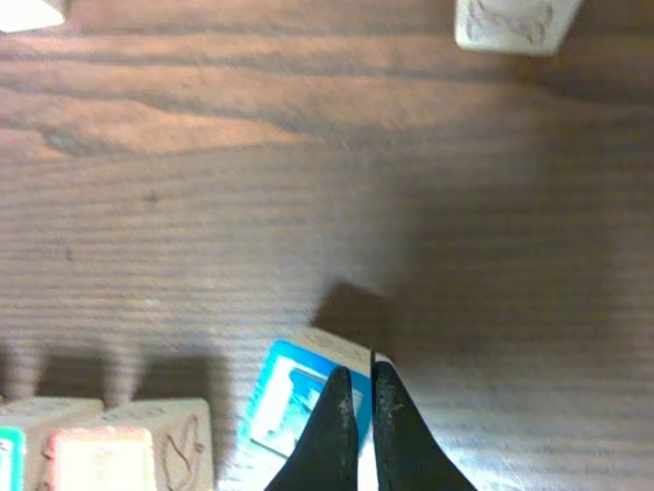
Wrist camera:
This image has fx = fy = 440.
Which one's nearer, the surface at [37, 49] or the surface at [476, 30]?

surface at [476, 30]

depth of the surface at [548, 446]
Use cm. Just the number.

11.8

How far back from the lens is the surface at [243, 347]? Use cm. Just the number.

14.3

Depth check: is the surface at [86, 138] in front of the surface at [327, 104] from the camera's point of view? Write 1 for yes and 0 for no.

0

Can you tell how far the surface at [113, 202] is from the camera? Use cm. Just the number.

16.1

